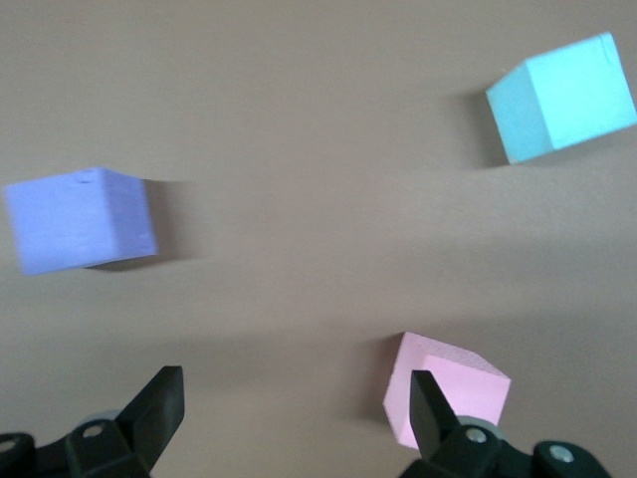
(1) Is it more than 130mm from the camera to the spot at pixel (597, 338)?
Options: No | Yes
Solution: Yes
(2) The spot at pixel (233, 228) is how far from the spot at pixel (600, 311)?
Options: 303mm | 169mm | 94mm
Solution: 303mm
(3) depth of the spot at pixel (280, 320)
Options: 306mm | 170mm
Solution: 306mm
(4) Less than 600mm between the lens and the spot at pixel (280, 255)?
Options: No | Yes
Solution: Yes
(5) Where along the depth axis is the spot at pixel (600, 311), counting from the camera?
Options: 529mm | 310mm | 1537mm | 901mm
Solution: 310mm
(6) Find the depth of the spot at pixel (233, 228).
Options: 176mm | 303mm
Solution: 303mm
